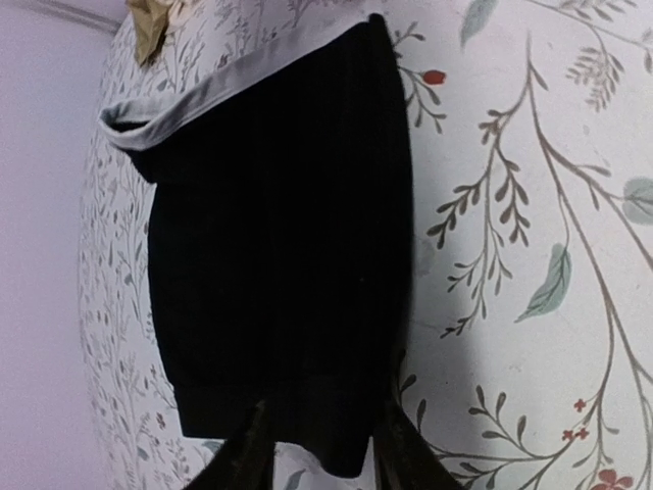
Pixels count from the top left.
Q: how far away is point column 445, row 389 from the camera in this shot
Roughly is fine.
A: About 11 centimeters from the camera.
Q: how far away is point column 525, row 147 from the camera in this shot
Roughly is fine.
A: About 10 centimeters from the camera.
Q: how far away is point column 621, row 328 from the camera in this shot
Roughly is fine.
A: About 8 centimeters from the camera.
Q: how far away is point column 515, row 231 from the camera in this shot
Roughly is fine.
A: About 10 centimeters from the camera.
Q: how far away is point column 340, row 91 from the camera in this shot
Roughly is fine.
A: About 14 centimeters from the camera.
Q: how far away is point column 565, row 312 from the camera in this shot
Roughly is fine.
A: About 9 centimeters from the camera.
